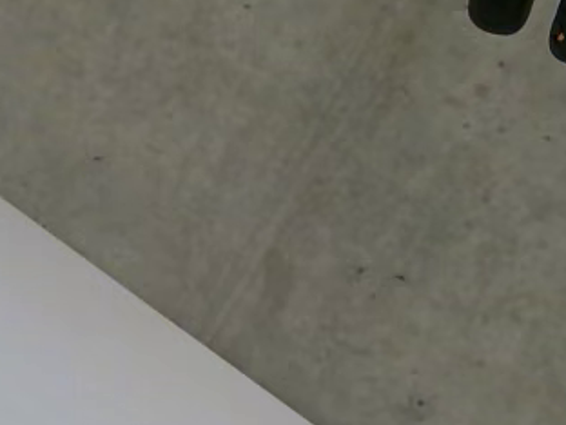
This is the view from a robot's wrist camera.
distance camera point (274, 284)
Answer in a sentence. Point (274, 284) appears at a camera distance of 28.1 in.
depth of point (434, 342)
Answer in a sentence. In this image, the depth of point (434, 342) is roughly 26.1 in.
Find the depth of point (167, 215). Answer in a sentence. The distance from the camera to point (167, 215) comes out to 29.6 in.
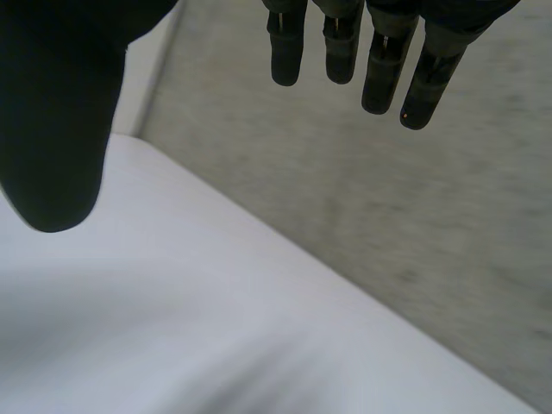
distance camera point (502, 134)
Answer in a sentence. Point (502, 134) appears at a camera distance of 20.7 in.
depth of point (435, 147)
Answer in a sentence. In this image, the depth of point (435, 147) is roughly 22.5 in.
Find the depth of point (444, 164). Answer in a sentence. The distance from the camera to point (444, 164) comes out to 22.3 in.
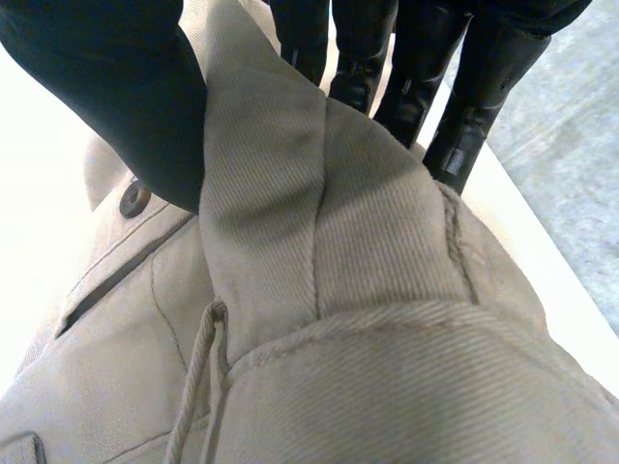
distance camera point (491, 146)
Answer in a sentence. Point (491, 146) appears at a camera distance of 26.9 in.
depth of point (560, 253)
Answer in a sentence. In this image, the depth of point (560, 253) is roughly 23.9 in.
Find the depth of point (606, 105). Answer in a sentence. The distance from the camera to point (606, 105) comes out to 21.5 in.
